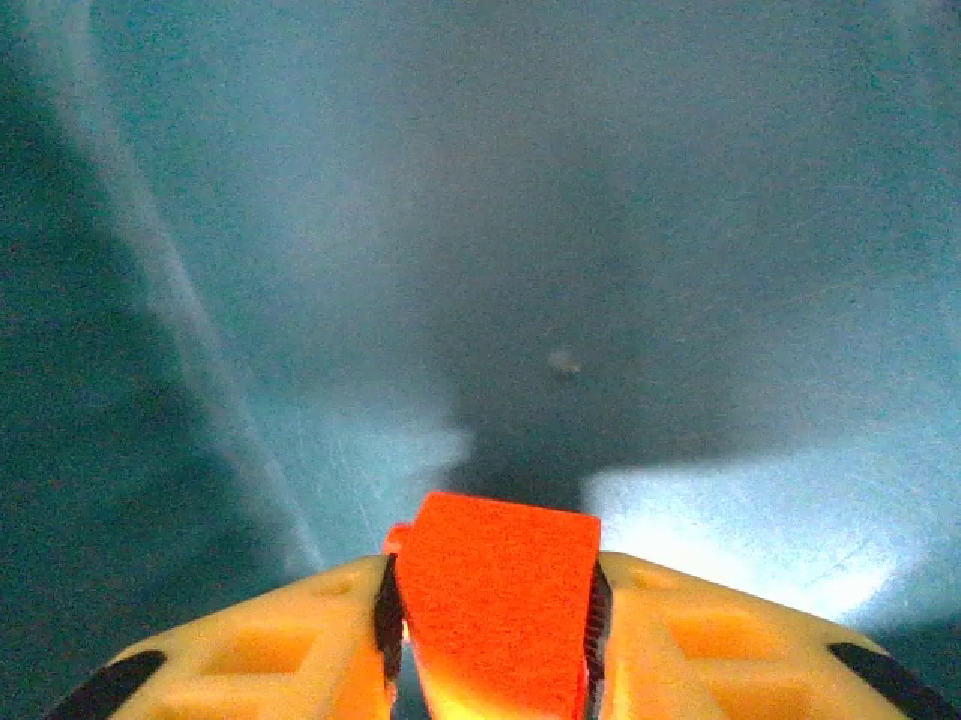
From the end effector fingertips to the orange-red brick at <494, 563> it is 10 mm.
